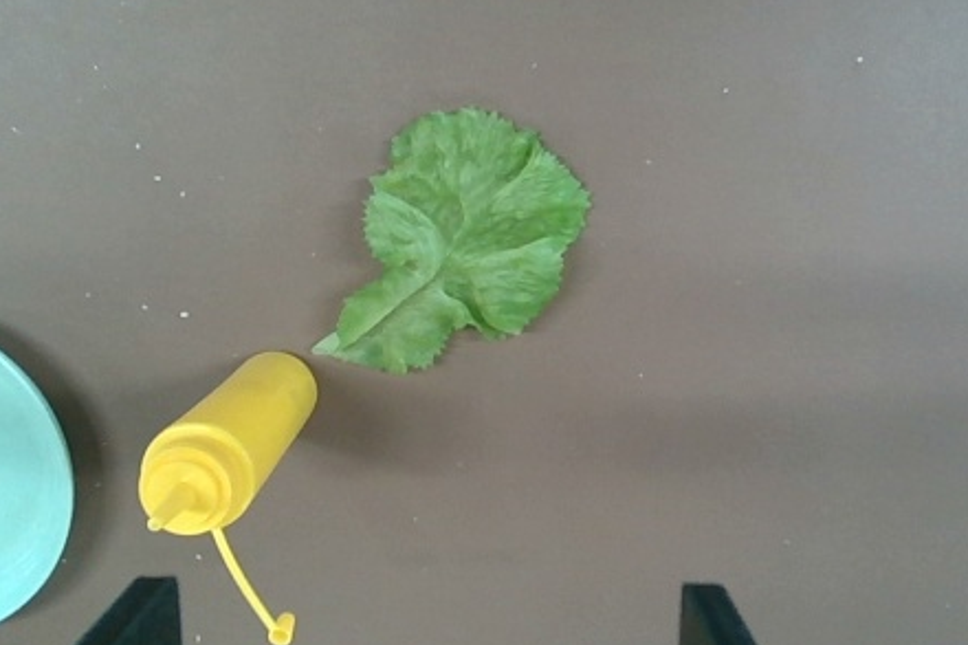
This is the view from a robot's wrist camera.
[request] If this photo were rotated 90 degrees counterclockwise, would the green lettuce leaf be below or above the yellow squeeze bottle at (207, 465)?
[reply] above
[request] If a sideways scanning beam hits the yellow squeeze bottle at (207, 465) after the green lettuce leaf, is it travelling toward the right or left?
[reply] left
